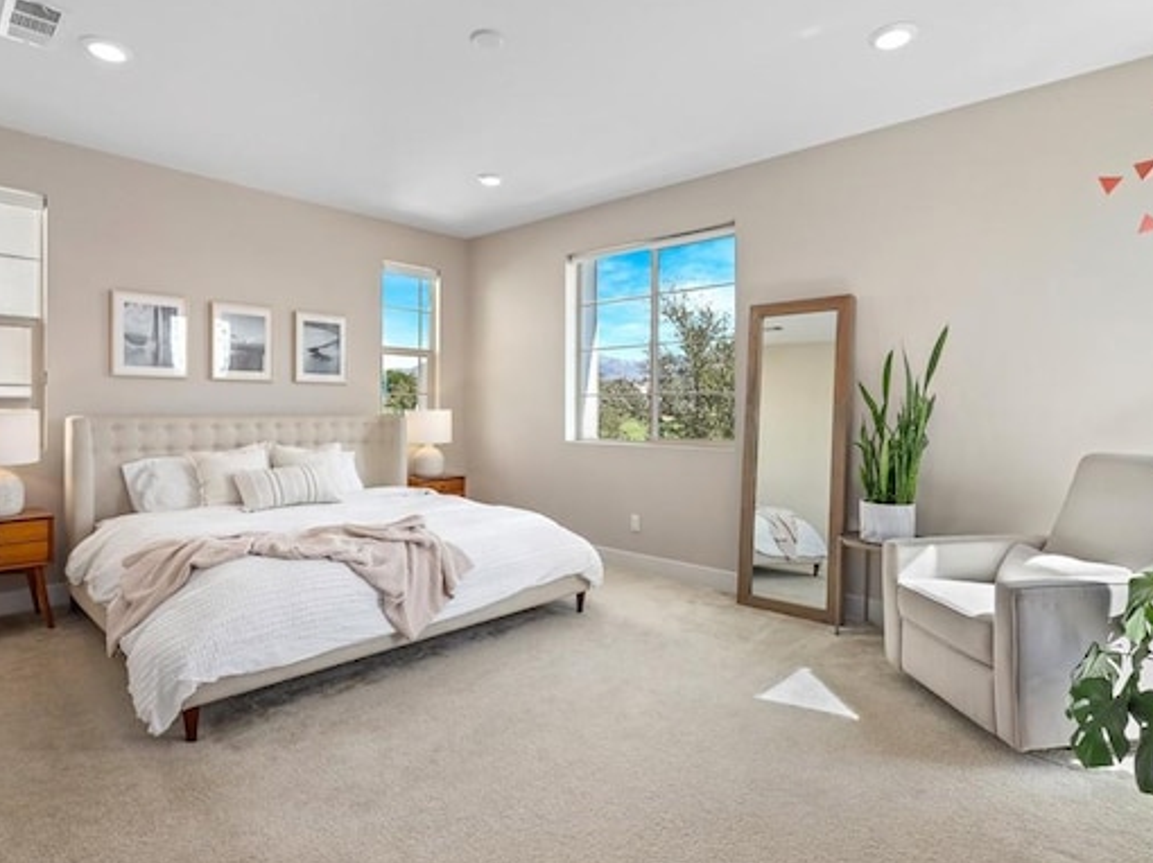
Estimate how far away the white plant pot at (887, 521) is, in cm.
326.8
